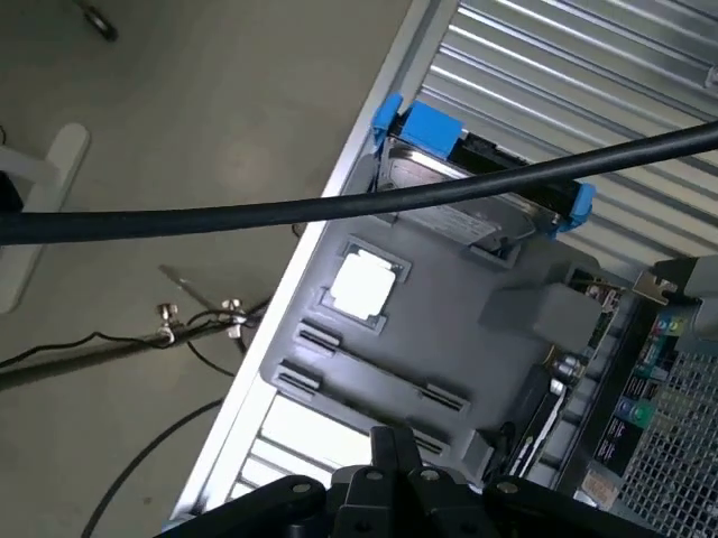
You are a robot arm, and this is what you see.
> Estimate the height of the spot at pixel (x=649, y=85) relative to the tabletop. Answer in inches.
0.0in
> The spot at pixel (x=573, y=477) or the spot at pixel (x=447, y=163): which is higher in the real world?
the spot at pixel (x=447, y=163)
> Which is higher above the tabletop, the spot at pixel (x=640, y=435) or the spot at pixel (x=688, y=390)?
the spot at pixel (x=688, y=390)
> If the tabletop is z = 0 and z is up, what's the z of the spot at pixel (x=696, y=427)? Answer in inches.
3.8in
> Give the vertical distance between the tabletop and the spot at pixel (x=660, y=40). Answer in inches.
0.0in
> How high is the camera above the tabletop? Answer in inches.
14.6in
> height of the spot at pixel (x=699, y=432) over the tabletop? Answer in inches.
4.0in
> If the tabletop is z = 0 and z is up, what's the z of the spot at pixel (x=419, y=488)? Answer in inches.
10.4in
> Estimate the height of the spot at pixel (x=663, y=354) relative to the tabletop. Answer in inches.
1.8in
